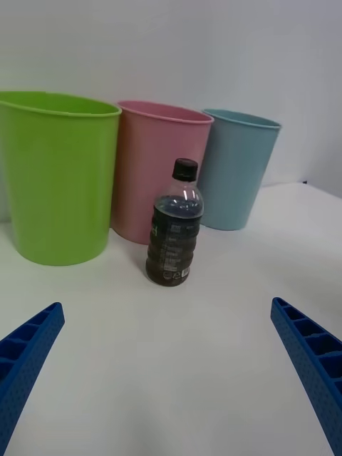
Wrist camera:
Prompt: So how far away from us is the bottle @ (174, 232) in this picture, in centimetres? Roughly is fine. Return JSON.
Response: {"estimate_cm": 37}

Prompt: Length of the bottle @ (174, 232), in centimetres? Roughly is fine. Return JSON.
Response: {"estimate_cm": 19}

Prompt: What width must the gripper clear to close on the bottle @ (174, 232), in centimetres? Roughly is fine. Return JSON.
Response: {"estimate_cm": 6}

